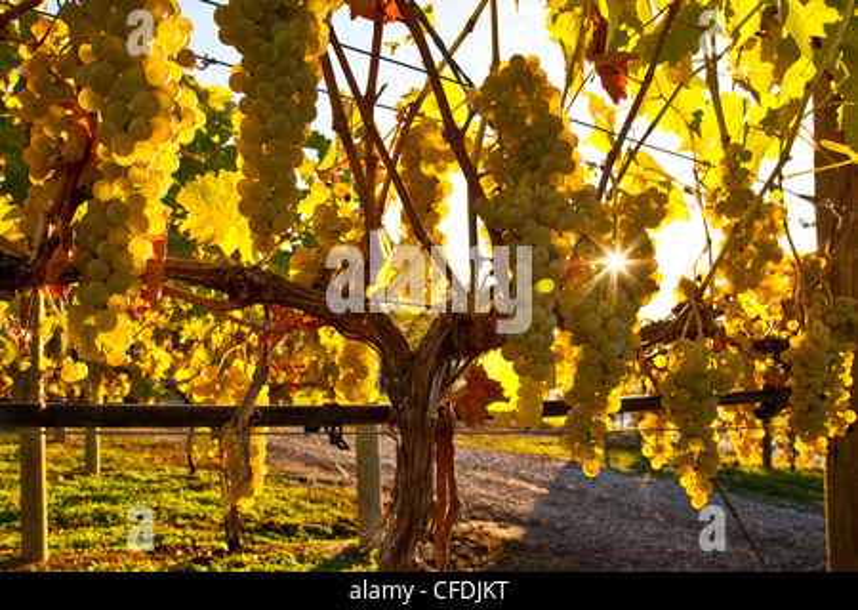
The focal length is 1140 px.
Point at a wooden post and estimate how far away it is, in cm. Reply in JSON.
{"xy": [35, 456], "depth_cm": 366.9}
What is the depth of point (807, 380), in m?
2.279
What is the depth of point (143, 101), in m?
1.631
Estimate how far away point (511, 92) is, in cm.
180.7
